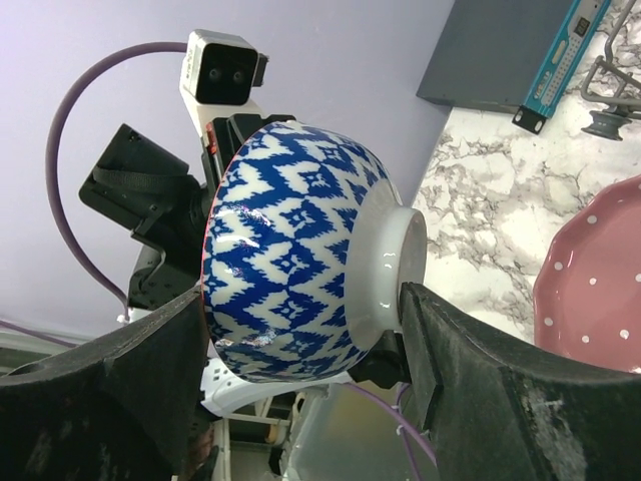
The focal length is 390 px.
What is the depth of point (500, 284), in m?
0.469
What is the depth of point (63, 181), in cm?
62.9
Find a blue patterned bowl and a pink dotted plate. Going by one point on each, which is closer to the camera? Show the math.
Blue patterned bowl: pixel (312, 239), depth ≈ 12.4 cm
Pink dotted plate: pixel (588, 281), depth ≈ 31.6 cm
Depths: 12.4 < 31.6
Closer to the camera: blue patterned bowl
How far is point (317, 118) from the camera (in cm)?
69.0
